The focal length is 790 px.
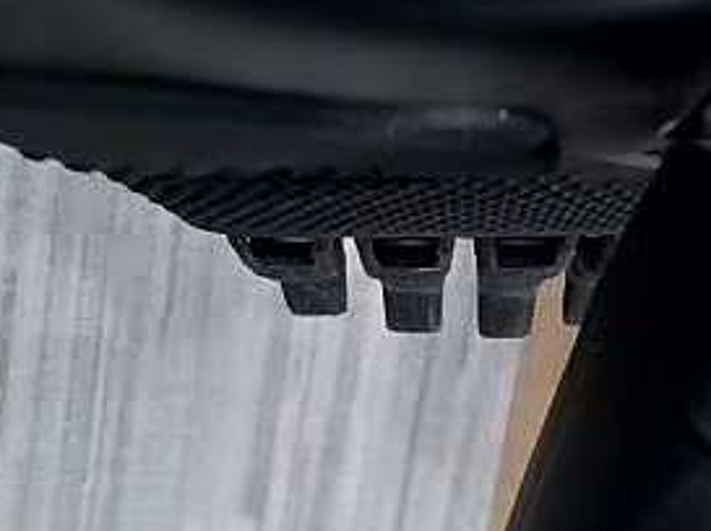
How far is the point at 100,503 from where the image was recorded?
690 millimetres

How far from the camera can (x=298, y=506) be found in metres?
0.842

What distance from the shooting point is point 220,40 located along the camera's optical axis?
0.189 feet

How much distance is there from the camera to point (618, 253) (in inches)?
2.43

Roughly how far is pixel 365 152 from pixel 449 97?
1.0 cm

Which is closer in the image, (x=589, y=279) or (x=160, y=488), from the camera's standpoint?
(x=589, y=279)

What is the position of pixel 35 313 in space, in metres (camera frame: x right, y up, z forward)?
(-0.241, -0.041, 0.649)

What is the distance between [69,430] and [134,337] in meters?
0.093

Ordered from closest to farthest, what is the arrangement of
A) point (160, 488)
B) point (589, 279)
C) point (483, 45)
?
point (483, 45)
point (589, 279)
point (160, 488)

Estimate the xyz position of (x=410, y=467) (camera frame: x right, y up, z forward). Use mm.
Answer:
(69, -255, 971)

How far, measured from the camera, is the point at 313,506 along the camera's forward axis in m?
0.858

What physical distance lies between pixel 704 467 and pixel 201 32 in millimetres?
45

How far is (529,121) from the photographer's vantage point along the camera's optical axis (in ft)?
0.201

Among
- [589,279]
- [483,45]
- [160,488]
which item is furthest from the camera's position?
[160,488]

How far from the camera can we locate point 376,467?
0.926 m

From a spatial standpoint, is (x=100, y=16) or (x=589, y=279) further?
(x=589, y=279)

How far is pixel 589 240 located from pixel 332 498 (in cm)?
80.1

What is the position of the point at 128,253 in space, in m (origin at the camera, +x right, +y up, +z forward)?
(-0.183, 0.006, 0.699)

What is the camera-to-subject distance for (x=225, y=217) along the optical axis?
3.93 inches

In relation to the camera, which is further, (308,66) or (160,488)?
(160,488)

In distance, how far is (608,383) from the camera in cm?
5.7

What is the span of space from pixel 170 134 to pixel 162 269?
2.193 feet
